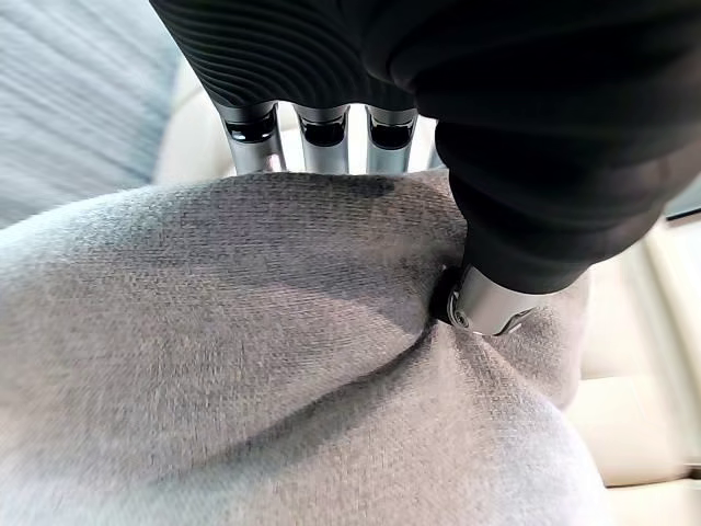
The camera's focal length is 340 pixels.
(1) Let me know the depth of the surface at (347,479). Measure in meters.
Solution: It's 0.08 m away.
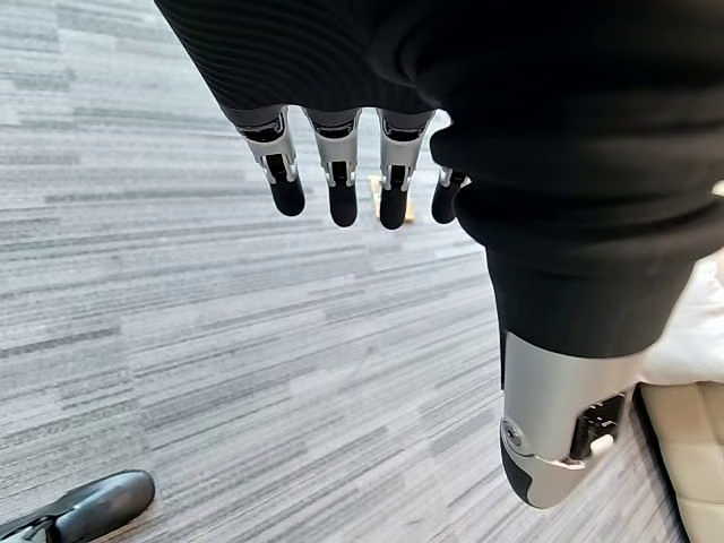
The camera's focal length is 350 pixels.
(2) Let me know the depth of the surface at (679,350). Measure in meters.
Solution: It's 0.90 m away.
